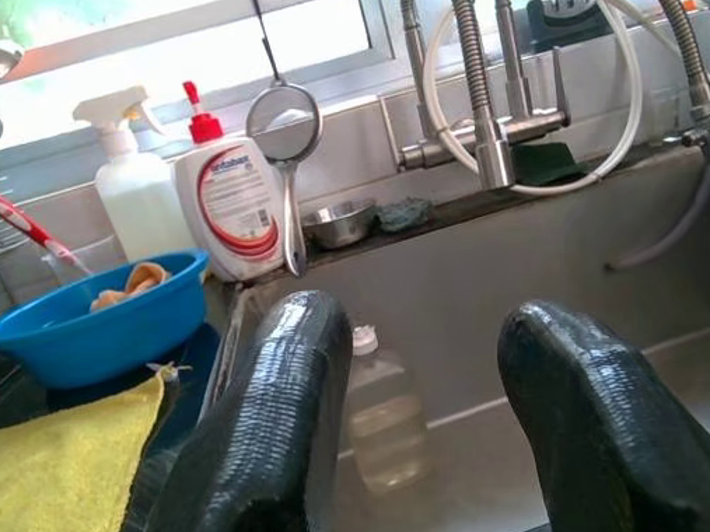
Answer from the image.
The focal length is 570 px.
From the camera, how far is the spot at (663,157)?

It's roughly 56.8 centimetres from the lens.

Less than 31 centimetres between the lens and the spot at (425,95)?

nope

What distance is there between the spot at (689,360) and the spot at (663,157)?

The distance is about 22.2 centimetres.

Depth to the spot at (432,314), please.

That's 57.1 centimetres.

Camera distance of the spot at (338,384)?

I'd estimate 8.4 centimetres.

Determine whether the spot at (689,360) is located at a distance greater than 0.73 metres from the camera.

nope

